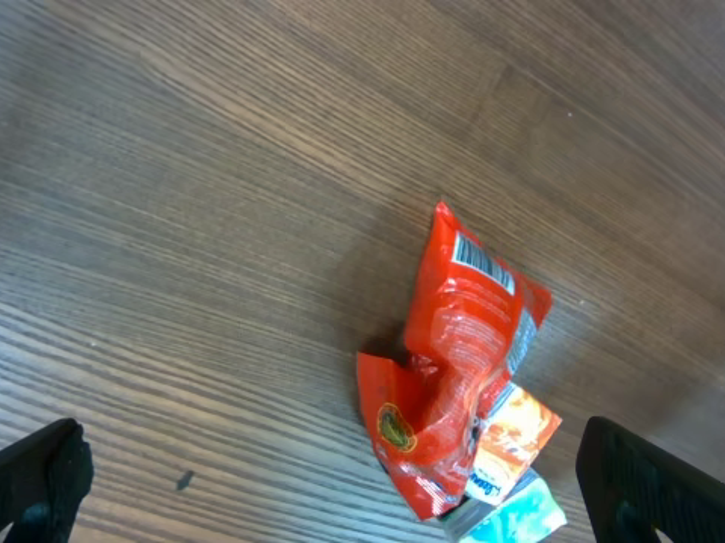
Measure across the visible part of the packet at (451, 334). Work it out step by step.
Actual size: about 13.3 cm
Endpoints: (388, 474), (489, 254)
Size in the image = sqrt((489 - 388)^2 + (474 - 254)^2) = 242 px
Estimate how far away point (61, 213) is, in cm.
22.1
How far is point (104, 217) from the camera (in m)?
0.226
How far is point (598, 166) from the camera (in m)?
0.300
